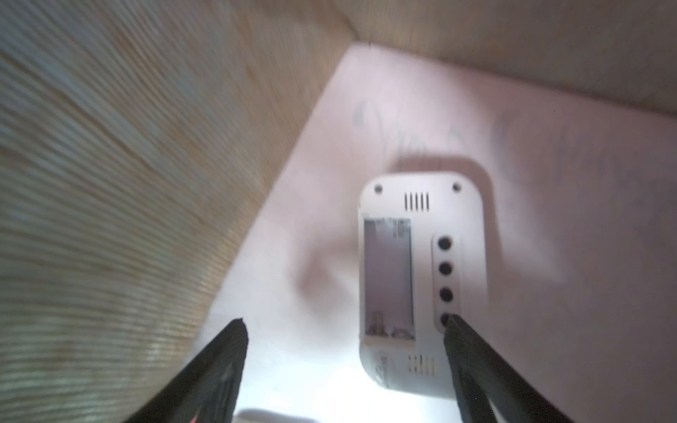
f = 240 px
Input: How should the TCP move, along its own three axes, to reach the white plastic alarm clock at (419, 212), in inches? Answer in a sentence.
Output: Move 1.5 inches to the right, 1.4 inches up and 1.5 inches forward.
